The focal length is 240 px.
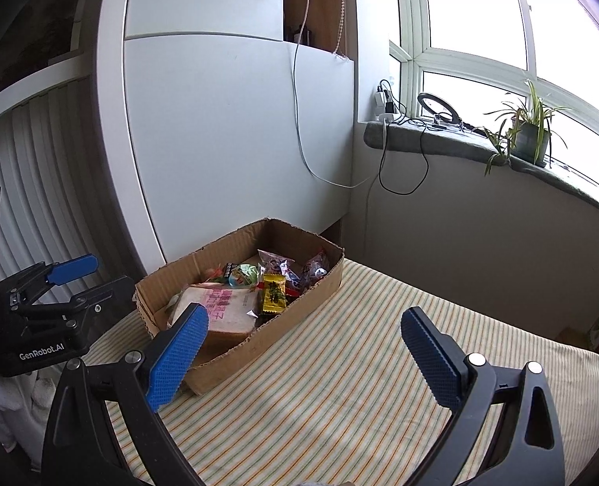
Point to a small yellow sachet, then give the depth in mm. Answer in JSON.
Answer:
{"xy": [273, 296], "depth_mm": 275}

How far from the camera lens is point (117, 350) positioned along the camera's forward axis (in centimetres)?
24.6

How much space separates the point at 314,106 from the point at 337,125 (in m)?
0.122

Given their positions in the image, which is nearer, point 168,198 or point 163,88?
point 163,88

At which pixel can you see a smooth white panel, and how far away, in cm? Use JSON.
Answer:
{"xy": [231, 148], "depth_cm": 38.3}

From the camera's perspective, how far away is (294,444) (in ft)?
0.562

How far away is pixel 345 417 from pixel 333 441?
3.1 centimetres

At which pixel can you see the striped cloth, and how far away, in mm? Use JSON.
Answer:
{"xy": [341, 404], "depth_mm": 209}

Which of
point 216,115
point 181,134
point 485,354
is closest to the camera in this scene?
point 485,354

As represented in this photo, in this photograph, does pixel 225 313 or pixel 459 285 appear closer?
pixel 225 313

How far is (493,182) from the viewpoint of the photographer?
471mm

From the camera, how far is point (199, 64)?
0.267 meters

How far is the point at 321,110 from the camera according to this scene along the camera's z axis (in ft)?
1.753

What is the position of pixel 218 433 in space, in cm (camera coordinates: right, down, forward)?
(-8.1, 18.9, 17.6)

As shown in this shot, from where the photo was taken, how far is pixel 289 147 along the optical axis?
0.497 m

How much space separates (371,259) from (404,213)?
223mm

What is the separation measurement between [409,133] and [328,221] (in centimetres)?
36.5

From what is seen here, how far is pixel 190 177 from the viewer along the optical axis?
0.342 m

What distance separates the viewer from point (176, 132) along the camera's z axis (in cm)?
29.3

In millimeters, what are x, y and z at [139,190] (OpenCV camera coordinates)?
(-219, -70, 272)
